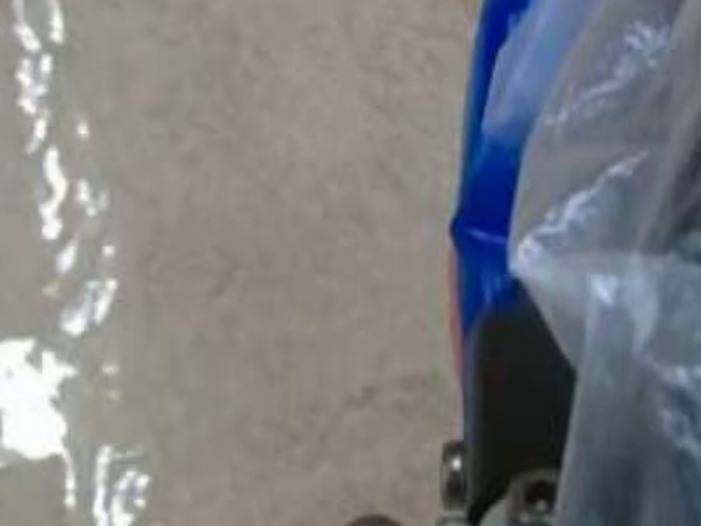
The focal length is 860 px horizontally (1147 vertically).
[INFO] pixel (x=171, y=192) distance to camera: 17 in.
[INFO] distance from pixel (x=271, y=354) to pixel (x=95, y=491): 4 in.
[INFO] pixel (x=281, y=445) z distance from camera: 17 in.
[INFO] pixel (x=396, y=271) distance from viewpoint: 17 in.
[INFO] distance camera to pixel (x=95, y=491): 17 in.
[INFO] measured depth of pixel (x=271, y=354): 17 in.
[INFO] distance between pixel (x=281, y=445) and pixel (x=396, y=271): 3 in.
